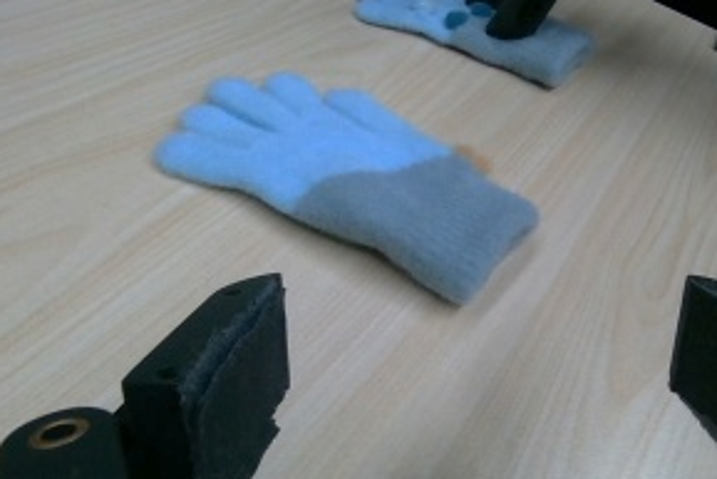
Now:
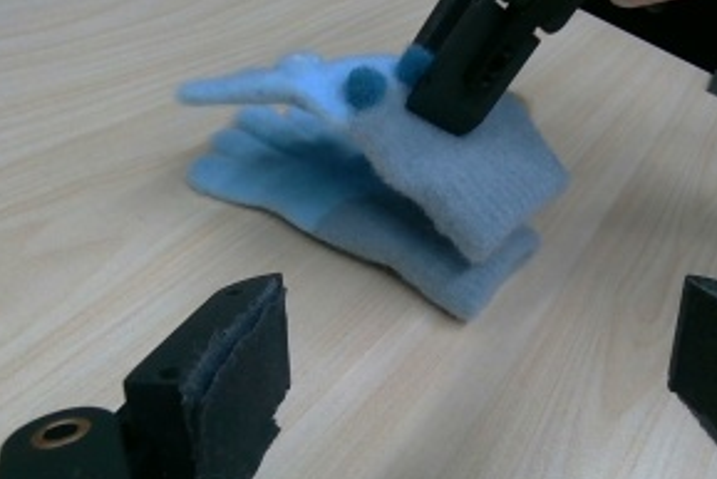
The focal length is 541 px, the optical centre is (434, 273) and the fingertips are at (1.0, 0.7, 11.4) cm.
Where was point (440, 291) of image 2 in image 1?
[431, 274]
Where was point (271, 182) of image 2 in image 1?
[247, 161]
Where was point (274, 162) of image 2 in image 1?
[249, 139]
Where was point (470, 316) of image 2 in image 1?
[464, 300]
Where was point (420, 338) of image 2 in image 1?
[411, 325]
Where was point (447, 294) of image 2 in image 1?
[439, 276]
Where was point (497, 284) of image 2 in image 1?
[493, 264]
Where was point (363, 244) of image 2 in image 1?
[346, 225]
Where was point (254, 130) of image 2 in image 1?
[227, 105]
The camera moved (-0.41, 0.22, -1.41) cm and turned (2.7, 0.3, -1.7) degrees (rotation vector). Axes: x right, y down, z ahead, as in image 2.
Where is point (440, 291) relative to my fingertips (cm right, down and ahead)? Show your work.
Match in image 1: (431, 274)
Lens distortion: small
With the camera's turn undone = (431, 274) rotated by (-2.7, -0.3, 1.7) degrees = (428, 299)
Shift in x = 428 − 440 = -12 px
Pixels from centre = 428 − 434 = -6 px
Depth = (focal length × move right − pixels from centre × move ahead) ÷ shift = (541 × (-0.41) − (-6) × (-1.41)) ÷ (-12) = (-221.81 − 8.46) ÷ (-12) = -230.27 ÷ (-12) = 19.2 cm
Right of the camera = (x − centre x) × depth ÷ focal length = (440 − 434) × 19.2 ÷ 541 = 0.2 cm
Down from the camera = (y − centre y) × depth ÷ focal length = (291 − 273) × 19.2 ÷ 541 = 0.6 cm
From the fingertips = (right, down, depth) − fingertips = (0.2, 0.6, 19.2) − (1.0, 0.7, 11.4) = (-0.8, -0.1, 7.8) cm
Between the fingers? no
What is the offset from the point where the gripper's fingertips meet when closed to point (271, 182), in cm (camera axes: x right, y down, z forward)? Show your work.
Match in image 1: (247, 161)
Lens distortion: small
With the camera's turn undone = (247, 161) rotated by (-2.7, -0.3, 1.7) degrees = (248, 182)
Shift in x = 248 − 271 = -23 px
Pixels from centre = 248 − 434 = -186 px
Depth = (focal length × move right − pixels from centre × move ahead) ÷ shift = (541 × (-0.41) − (-186) × (-1.41)) ÷ (-23) = (-221.81 − 262.26) ÷ (-23) = -484.07 ÷ (-23) = 21.0 cm
Right of the camera = (x − centre x) × depth ÷ focal length = (271 − 434) × 21.0 ÷ 541 = -6.3 cm
Down from the camera = (y − centre y) × depth ÷ focal length = (182 − 273) × 21.0 ÷ 541 = -3.5 cm
From the fingertips = (right, down, depth) − fingertips = (-6.3, -3.5, 21.0) − (1.0, 0.7, 11.4) = (-7.3, -4.2, 9.6) cm
Between the fingers? no
